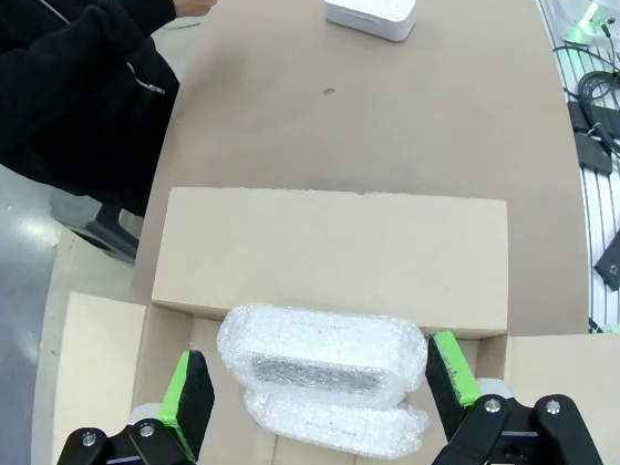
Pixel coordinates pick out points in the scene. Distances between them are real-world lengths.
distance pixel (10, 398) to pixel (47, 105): 185.4 cm.
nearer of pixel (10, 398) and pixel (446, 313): Pixel (446, 313).
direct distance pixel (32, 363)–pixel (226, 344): 176.0 cm.
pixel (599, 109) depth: 61.1 cm.
